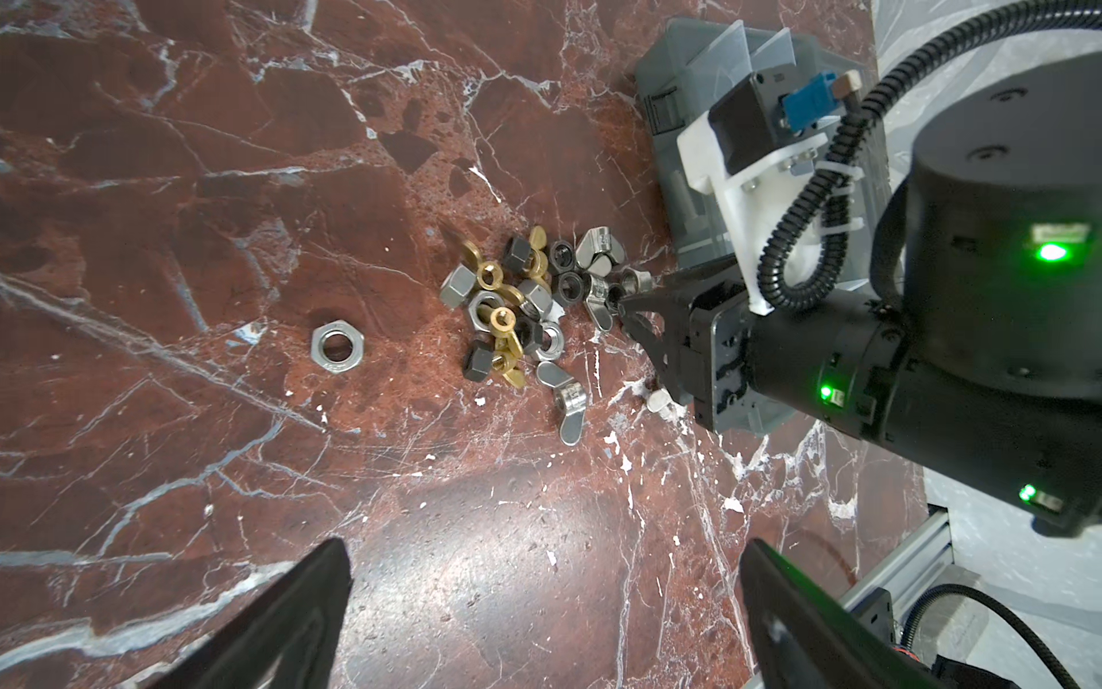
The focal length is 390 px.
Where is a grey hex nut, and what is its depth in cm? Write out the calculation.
Location: (457, 285)
Endpoints: (444, 304), (469, 269)
Span in pixels = √((469 - 444)² + (304 - 269)²) = 43 px
Real span ≈ 2.4 cm
Distance = focal length · real span / span in pixels = 390 · 2.4 / 43 = 21.8 cm
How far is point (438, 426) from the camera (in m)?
0.231
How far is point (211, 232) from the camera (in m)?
0.185
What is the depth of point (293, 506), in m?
0.195
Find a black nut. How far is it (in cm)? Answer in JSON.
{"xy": [480, 357], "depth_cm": 22.4}
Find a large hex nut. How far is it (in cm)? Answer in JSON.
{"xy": [338, 328], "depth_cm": 19.8}
